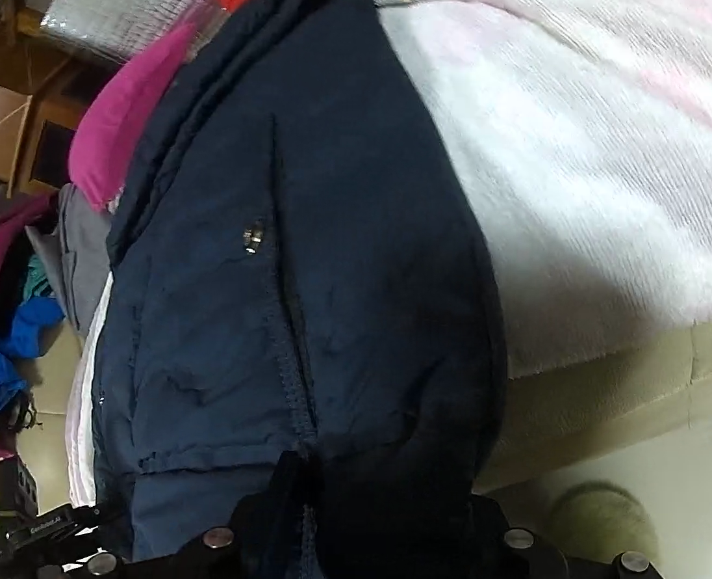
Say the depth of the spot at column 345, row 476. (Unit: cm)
10.2

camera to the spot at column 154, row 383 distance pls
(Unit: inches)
7.5

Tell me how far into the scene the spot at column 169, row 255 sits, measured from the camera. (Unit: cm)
24.0

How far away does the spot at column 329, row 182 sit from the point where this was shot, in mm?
144

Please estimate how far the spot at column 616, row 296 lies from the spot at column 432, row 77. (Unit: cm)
10.3

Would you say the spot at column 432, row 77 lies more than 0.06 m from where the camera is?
yes

